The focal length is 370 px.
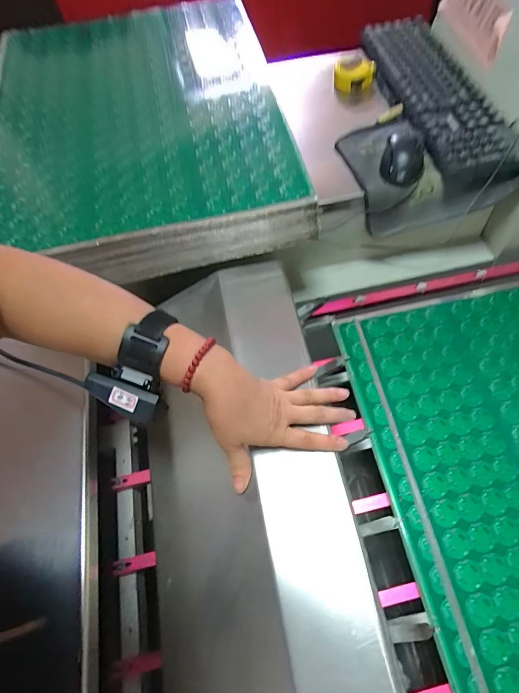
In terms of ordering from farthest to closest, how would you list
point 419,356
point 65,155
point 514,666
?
1. point 65,155
2. point 419,356
3. point 514,666

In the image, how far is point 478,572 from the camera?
342 millimetres

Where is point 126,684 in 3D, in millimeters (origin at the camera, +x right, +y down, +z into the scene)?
(-139, 356, 353)

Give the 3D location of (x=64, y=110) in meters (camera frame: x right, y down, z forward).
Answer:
(-0.270, -0.326, 0.617)

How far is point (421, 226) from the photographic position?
58.9 centimetres

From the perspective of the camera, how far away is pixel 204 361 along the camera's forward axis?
1.103 ft

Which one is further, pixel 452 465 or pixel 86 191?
pixel 86 191

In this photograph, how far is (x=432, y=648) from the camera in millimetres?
449

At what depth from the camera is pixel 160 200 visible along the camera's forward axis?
0.49 meters

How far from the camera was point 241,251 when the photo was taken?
0.51 m

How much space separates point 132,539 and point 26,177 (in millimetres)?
475

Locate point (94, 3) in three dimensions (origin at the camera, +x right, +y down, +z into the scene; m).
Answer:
(-0.458, -0.964, 1.281)

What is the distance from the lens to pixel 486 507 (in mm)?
376

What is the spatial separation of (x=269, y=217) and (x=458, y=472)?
15.25 inches

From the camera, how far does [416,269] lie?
649 mm

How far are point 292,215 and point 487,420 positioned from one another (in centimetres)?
35.8

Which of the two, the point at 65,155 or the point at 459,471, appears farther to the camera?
the point at 65,155

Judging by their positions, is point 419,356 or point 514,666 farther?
point 419,356

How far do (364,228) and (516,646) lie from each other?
57.1 centimetres

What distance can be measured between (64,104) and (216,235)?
13.64 inches

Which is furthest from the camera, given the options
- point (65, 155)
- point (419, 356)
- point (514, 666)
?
point (65, 155)

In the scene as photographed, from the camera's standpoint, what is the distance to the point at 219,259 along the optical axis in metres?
0.52

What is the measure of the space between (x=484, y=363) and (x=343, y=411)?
0.24 m
